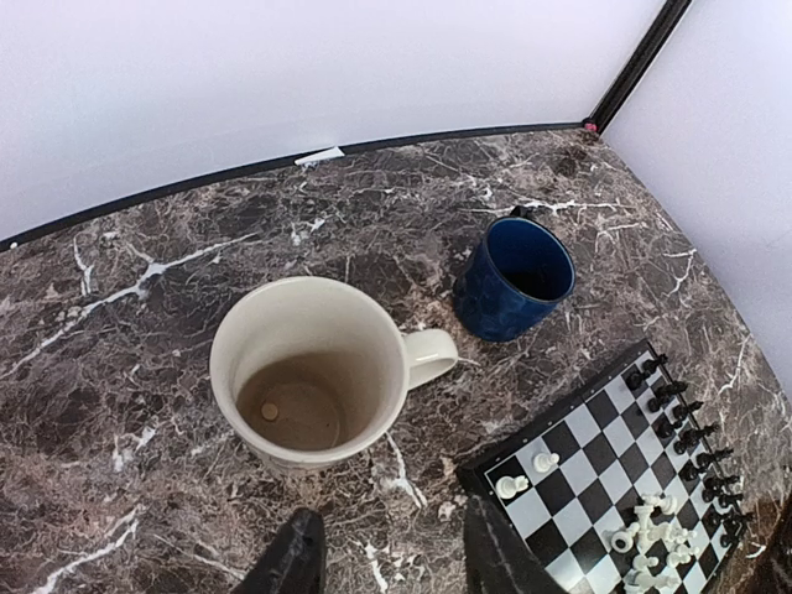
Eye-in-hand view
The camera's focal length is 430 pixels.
How about the dark blue mug near (526, 272), does it exceed 20 centimetres across?
(a) No (b) Yes
a

distance camera the dark blue mug near (526, 272)
(a) 26 centimetres (b) 17 centimetres (c) 39 centimetres (d) 59 centimetres
c

Compute the real length of the dark blue mug near (526, 272).
(a) 24 centimetres (b) 12 centimetres
b

